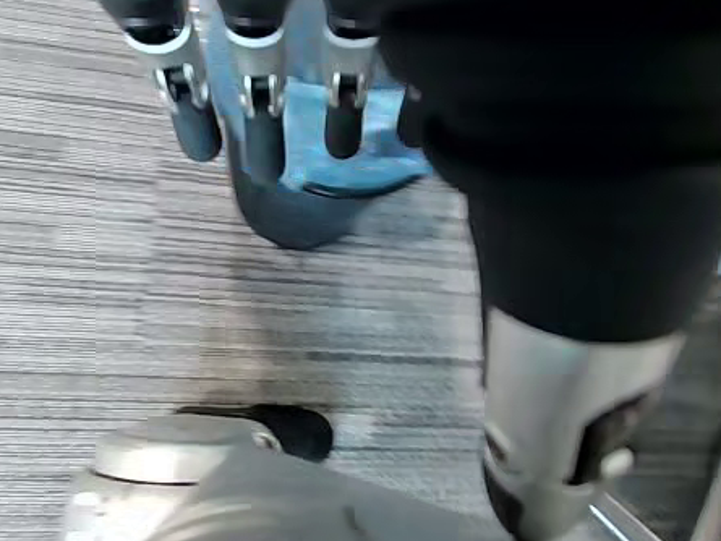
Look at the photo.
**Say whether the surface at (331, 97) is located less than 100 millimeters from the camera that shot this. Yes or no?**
No.

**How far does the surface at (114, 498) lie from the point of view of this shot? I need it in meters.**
0.249

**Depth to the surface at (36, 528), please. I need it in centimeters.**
47.7

